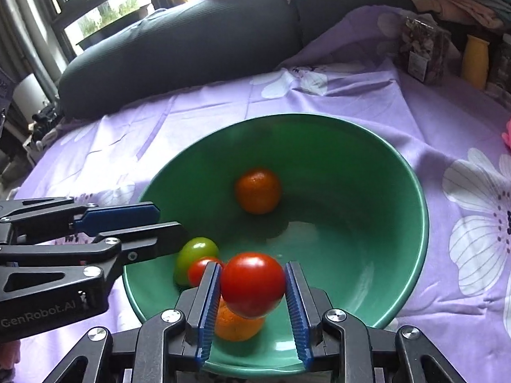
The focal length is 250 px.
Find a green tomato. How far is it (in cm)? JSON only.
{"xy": [198, 248], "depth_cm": 20.2}
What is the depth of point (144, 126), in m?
0.439
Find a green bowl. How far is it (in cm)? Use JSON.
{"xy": [351, 213], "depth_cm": 20.6}
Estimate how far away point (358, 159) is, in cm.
18.8
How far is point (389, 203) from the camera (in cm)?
16.2
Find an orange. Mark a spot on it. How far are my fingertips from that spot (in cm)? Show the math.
Where the fingertips would meet: at (254, 273), depth ~ 12.9 cm
Orange: at (258, 189), depth ~ 22.1 cm
Forward = object depth - fingertip depth = 22.1 - 12.9 = 9.2 cm
Right of the fingertips ~ 0.4 cm
Down from the fingertips ~ -4.9 cm
Straight-line distance = sqrt(forward**2 + right**2 + down**2) = sqrt(9.2**2 + 0.4**2 + (-4.9)**2) = 10.4 cm
